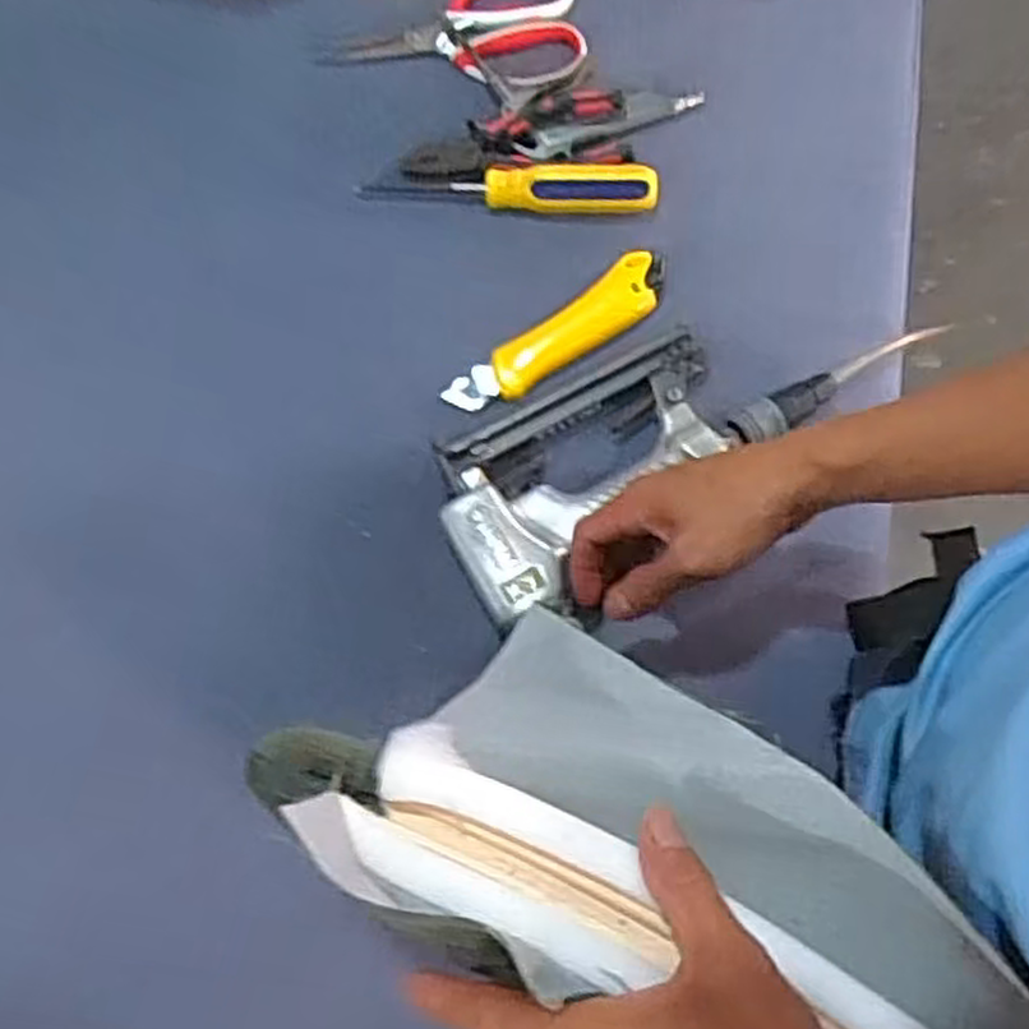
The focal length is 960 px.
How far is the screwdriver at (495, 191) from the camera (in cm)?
64.3
